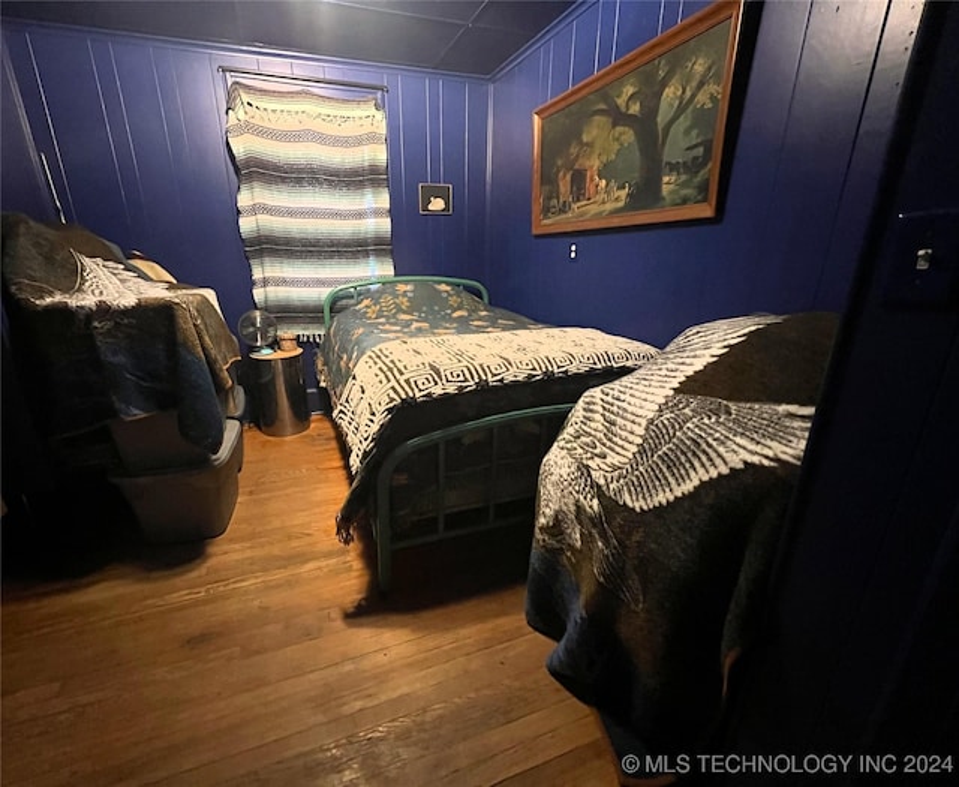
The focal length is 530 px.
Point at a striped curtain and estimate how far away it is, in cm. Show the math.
Position in the image: (307, 197)
Edges: (301, 92), (316, 338)
Apparent span = sqrt((316 - 301)^2 + (338 - 92)^2) = 246 px
Real span ≈ 162.8 cm
Distance from the camera = focal length * real span / apparent span = 530 * 162.8 / 246 = 350.7 cm
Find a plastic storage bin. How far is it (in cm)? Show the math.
Position in the image: (188, 495)
Edges: (138, 522), (241, 465)
Apparent span = sqrt((241 - 138)^2 + (522 - 465)^2) = 118 px
Real span ≈ 50.0 cm
Distance from the camera = focal length * real span / apparent span = 530 * 50.0 / 118 = 224.6 cm
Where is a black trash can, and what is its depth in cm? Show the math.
Position in the image: (279, 393)
Edges: (274, 351), (285, 436)
Apparent span = sqrt((285 - 274)^2 + (436 - 351)^2) = 86 px
Real span ≈ 55.9 cm
Distance from the camera = focal length * real span / apparent span = 530 * 55.9 / 86 = 344.5 cm
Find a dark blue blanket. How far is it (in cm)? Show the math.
Position in the image: (670, 525)
Edges: (612, 736), (746, 318)
Apparent span = sqrt((746 - 612)^2 + (736 - 318)^2) = 439 px
Real span ≈ 103.2 cm
Distance from the camera = focal length * real span / apparent span = 530 * 103.2 / 439 = 124.6 cm
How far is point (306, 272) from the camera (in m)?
3.621
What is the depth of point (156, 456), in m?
2.111
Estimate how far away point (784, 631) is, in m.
1.055
